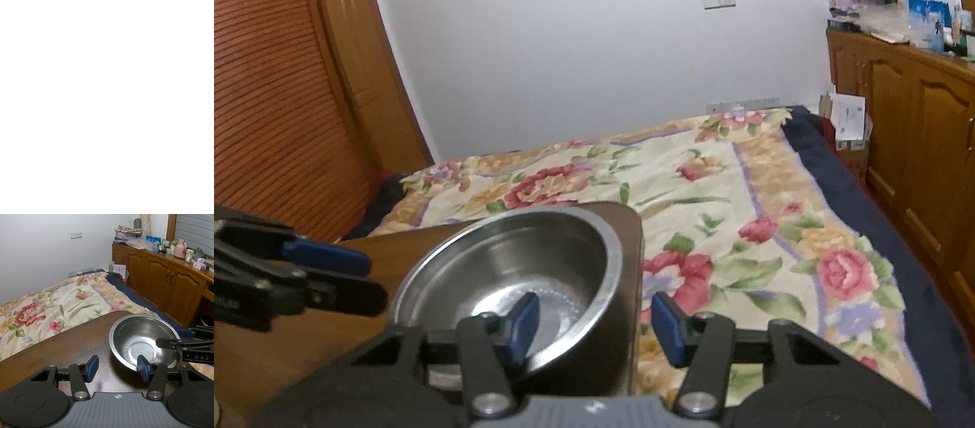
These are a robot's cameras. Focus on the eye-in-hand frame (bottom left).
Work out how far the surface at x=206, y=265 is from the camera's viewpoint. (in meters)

0.964 m.

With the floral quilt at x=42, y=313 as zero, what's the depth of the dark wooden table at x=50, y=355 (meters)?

-0.564 m.

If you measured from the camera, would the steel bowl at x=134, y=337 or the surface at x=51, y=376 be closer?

The surface at x=51, y=376.

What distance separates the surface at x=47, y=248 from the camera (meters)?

1.387 m.

